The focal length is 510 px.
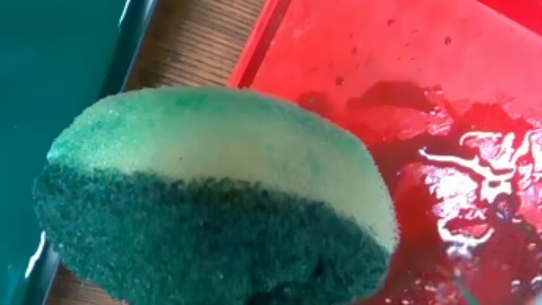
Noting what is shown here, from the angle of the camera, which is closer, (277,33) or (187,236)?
(187,236)

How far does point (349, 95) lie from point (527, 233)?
0.134 meters

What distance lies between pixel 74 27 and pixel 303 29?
0.099m

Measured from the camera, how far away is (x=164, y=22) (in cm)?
21.3

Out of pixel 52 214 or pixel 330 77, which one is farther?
pixel 330 77

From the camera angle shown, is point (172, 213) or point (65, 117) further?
point (65, 117)

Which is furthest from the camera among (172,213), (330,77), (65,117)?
(330,77)

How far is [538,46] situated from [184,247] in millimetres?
240

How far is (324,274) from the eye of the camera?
0.086 m

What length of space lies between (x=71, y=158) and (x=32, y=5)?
0.146 metres

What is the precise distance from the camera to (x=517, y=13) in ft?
0.808

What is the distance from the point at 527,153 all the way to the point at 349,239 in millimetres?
226

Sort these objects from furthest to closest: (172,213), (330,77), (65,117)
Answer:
1. (330,77)
2. (65,117)
3. (172,213)

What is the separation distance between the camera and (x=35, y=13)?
0.644 ft

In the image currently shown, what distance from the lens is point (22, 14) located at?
7.69 inches

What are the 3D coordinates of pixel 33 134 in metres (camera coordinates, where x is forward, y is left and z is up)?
(0.212, 0.104, 0.008)

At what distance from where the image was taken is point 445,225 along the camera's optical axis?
28.0 cm

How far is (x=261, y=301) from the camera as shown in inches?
3.29

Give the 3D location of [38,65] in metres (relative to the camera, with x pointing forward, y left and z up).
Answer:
(0.203, 0.098, 0.037)

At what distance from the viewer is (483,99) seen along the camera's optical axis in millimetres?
261

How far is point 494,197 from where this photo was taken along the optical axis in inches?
11.08

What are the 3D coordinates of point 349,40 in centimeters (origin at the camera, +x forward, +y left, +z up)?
(23.4, -3.5, 5.1)
